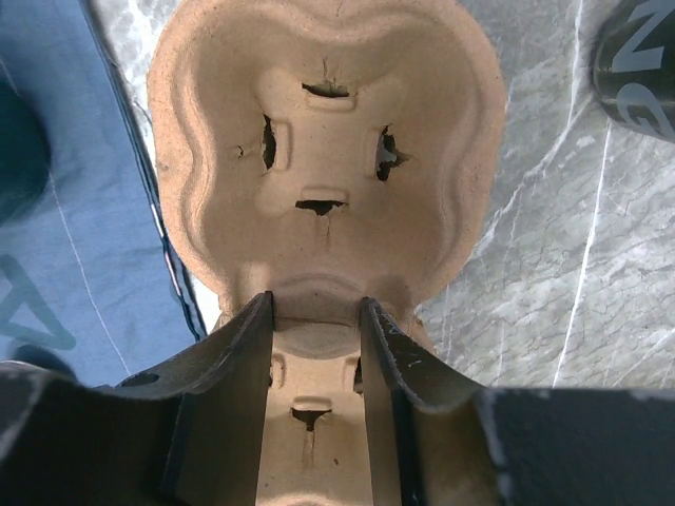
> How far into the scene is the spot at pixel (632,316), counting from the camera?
25.2 cm
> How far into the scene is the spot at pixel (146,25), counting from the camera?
18.3 cm
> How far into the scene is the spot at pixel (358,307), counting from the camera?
14.8 cm
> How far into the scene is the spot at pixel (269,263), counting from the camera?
15.0 cm
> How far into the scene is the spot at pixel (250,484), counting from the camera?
10.2 cm
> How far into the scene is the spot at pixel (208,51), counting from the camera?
12.0 cm
